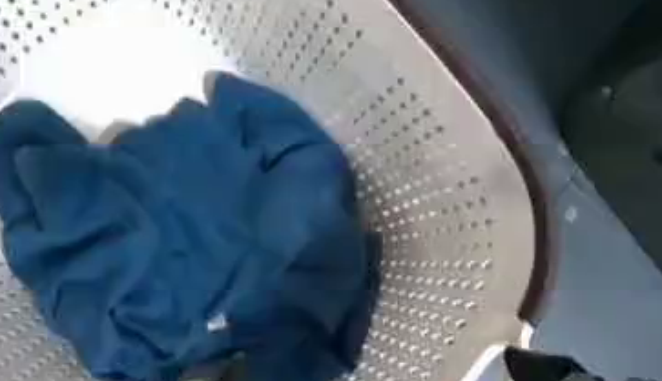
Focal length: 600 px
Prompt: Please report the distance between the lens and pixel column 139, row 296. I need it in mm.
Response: Depth: 351 millimetres.

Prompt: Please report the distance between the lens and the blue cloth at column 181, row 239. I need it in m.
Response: About 0.363 metres from the camera.

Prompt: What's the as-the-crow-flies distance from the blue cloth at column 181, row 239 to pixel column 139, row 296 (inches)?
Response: Approximately 1.6 inches.

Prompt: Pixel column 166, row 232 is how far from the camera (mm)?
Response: Approximately 362 millimetres.

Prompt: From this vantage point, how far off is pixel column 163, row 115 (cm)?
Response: Pixel column 163, row 115 sits about 38.6 centimetres away.

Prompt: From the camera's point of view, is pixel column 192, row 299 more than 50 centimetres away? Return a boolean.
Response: false

